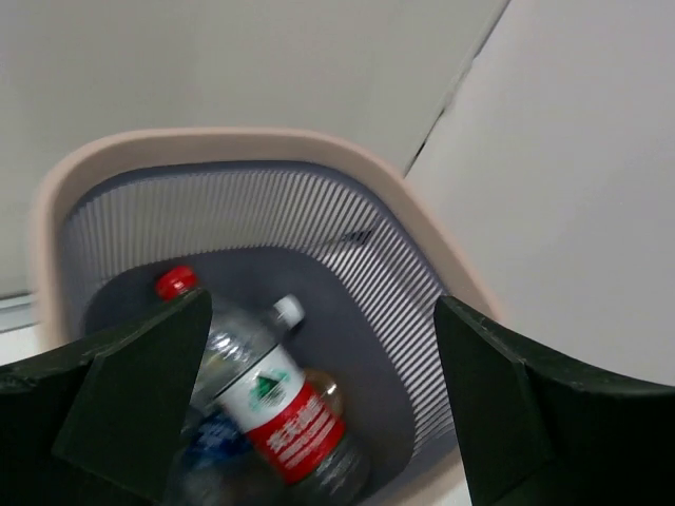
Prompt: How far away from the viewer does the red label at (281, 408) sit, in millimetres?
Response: 310 millimetres.

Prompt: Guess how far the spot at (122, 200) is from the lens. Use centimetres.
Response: Close to 26.0 centimetres.

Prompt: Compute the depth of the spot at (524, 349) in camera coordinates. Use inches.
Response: Somewhere near 3.6 inches.

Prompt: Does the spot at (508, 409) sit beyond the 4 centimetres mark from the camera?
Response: Yes

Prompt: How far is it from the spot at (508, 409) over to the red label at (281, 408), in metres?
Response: Approximately 0.252 metres.

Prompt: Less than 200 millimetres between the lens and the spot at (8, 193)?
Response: No

